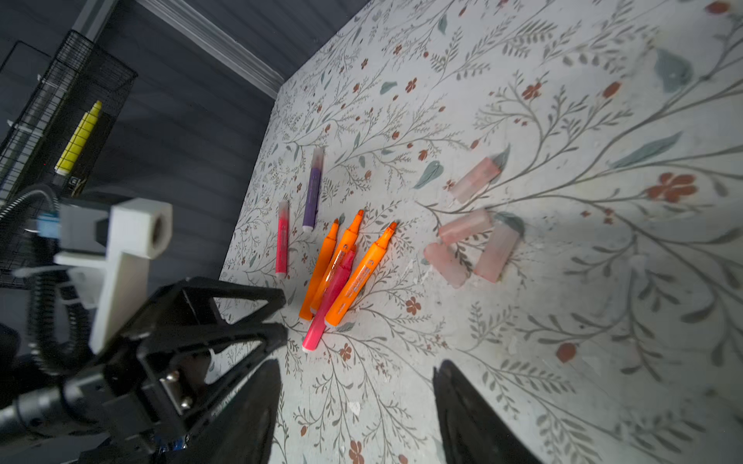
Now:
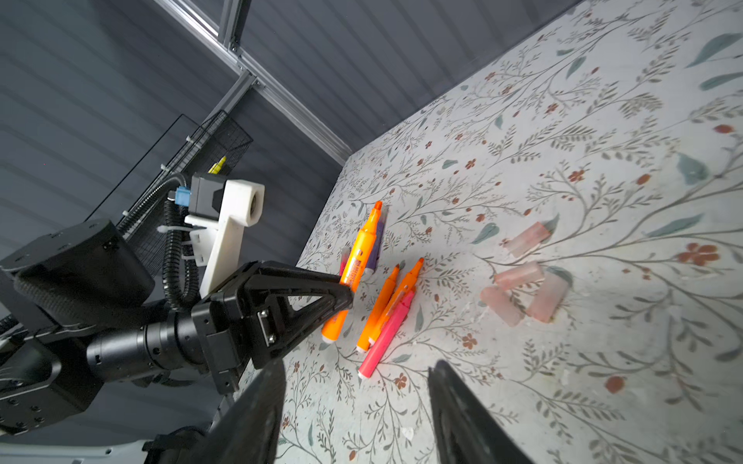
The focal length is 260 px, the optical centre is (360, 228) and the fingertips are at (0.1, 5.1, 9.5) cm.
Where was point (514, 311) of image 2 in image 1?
[459, 269]
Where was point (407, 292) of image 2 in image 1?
[347, 253]
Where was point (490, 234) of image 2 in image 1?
[433, 176]
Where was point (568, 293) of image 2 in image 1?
[519, 244]
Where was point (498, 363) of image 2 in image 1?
[443, 330]
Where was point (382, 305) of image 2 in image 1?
[322, 268]
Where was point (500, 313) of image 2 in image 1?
[444, 273]
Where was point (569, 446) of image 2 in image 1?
[516, 422]
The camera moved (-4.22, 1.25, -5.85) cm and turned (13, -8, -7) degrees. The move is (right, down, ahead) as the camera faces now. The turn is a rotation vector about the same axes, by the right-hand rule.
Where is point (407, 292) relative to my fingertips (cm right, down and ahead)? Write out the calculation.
Same point in image 1: (347, 253)
Lens distortion: small
With the camera's turn undone = (347, 253) rotated by (-13, 8, 7) degrees = (377, 315)
Shift in x = 377 - 407 = -30 px
Pixels from centre = 377 - 360 = 17 px
Depth = (focal length * move right - pixels from centre * move ahead) / shift = (260 * (-4.22) - 17 * (-5.85)) / (-30) = (-1097.2 - (-99.45)) / (-30) = -997.75 / (-30) = 33.3 cm
Right of the camera ~ 6.1 cm
Down from the camera ~ 7.7 cm
Offset = (right, down, depth) - fingertips = (6.1, 7.7, 33.3) - (0.1, 5.1, 9.5) = (6.0, 2.6, 23.8) cm
Would the fingertips close on that exact spot? no
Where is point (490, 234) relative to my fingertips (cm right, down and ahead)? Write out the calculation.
Same point in image 1: (433, 176)
Lens distortion: small
With the camera's turn undone = (433, 176) rotated by (-13, 8, 7) degrees = (475, 246)
Shift in x = 475 - 490 = -15 px
Pixels from centre = 475 - 360 = 115 px
Depth = (focal length * move right - pixels from centre * move ahead) / shift = (260 * (-4.22) - 115 * (-5.85)) / (-15) = (-1097.2 - (-672.75)) / (-15) = -424.45 / (-15) = 28.3 cm
Right of the camera = (x - centre x) * depth / focal length = (490 - 360) * 28.3 / 260 = 14.2 cm
Down from the camera = (y - centre y) * depth / focal length = (234 - 228) * 28.3 / 260 = 0.7 cm
Offset = (right, down, depth) - fingertips = (14.2, 0.7, 28.3) - (0.1, 5.1, 9.5) = (14.1, -4.4, 18.8) cm
Would the fingertips close on that exact spot? no
